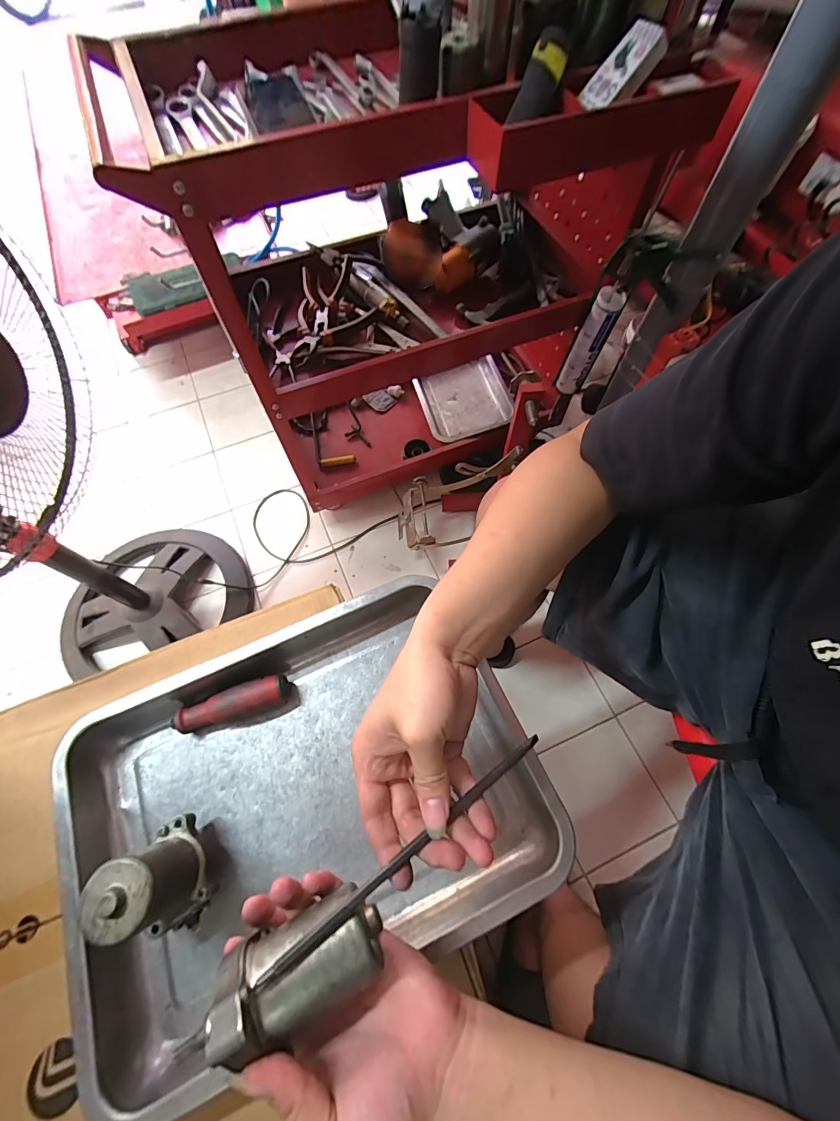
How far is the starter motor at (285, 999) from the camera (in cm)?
25.0
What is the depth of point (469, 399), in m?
1.064
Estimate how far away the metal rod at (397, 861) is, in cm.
26.9
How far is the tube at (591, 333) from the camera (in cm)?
84.9
